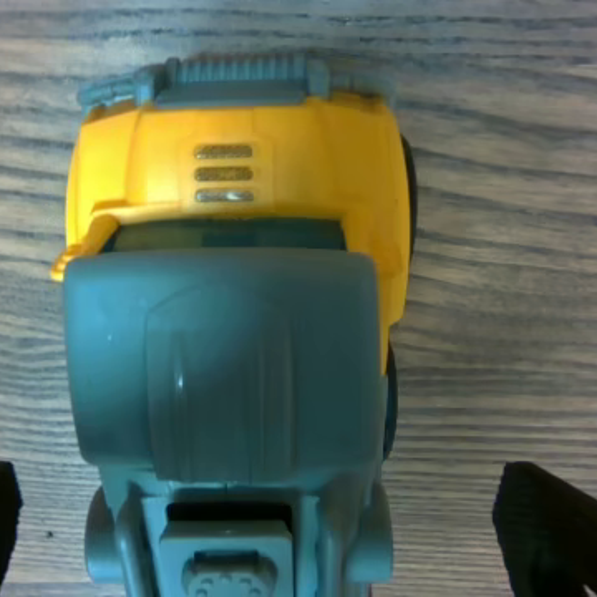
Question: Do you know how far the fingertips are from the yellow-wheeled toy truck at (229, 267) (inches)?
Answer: Around 2.0in

